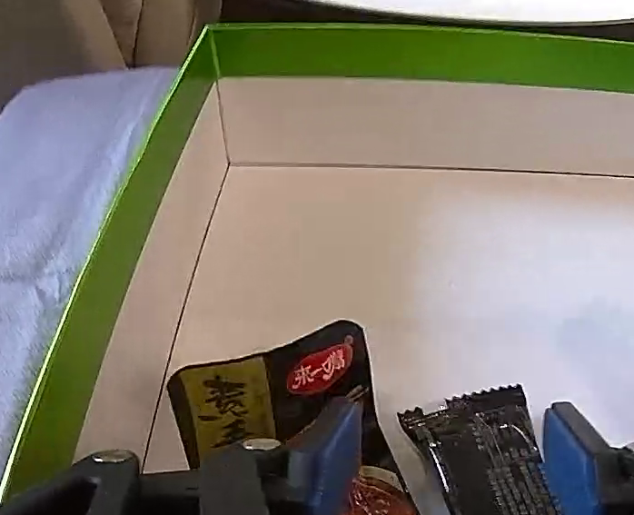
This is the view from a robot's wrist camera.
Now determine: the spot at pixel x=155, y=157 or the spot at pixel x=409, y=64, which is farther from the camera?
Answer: The spot at pixel x=409, y=64
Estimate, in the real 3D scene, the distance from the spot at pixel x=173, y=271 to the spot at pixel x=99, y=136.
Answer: 13.2 cm
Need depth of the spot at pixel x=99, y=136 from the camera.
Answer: 32.5 cm
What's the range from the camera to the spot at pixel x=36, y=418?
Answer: 13.4 cm
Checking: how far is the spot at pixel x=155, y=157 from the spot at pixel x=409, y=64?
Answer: 10.6 cm
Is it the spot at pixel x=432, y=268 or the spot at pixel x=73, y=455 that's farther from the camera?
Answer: The spot at pixel x=432, y=268
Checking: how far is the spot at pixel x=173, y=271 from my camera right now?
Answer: 22.7 cm
